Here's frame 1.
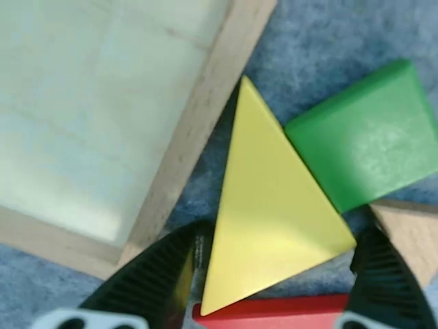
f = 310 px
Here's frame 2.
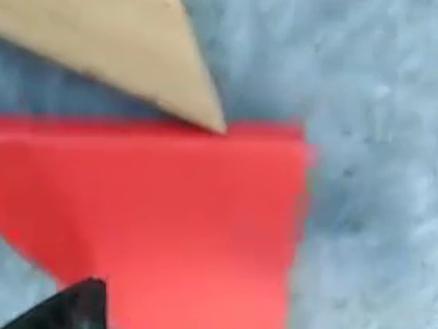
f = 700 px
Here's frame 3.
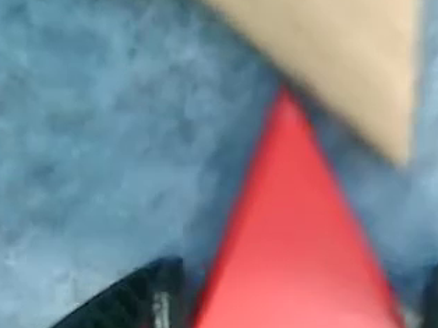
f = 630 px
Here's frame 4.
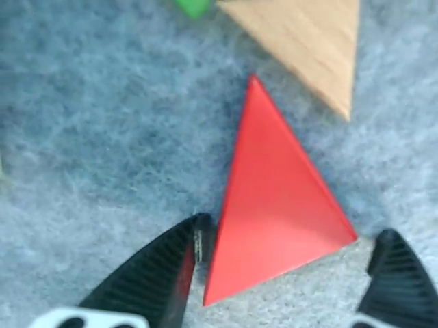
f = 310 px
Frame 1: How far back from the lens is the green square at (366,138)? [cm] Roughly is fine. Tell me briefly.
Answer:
The green square at (366,138) sits 9 cm from the camera.
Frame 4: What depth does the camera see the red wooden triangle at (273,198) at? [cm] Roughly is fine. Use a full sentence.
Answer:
The camera depth at the red wooden triangle at (273,198) is 10 cm.
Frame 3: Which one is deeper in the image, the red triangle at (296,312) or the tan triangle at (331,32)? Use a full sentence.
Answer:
Given the tan triangle at (331,32) and the red triangle at (296,312), the farther one from the lens is the red triangle.
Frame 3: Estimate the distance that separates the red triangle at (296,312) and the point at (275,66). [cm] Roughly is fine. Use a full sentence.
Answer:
The distance from the red triangle at (296,312) to the point at (275,66) is 4 cm.
